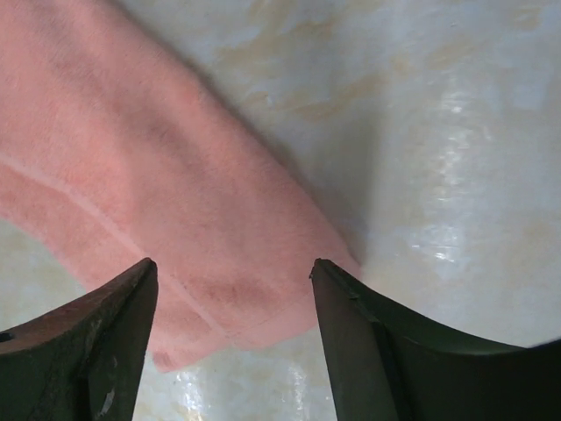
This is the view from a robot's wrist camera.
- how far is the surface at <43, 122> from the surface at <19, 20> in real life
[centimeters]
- Straight line: 4.7 cm.
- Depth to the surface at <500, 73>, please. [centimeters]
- 15.8 cm, roughly.
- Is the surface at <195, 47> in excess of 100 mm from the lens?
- yes
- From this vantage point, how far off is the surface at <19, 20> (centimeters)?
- Depth: 16.5 cm.
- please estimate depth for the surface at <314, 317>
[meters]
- Close to 0.203 m.
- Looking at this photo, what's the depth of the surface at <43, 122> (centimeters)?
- Maybe 18.2 cm.
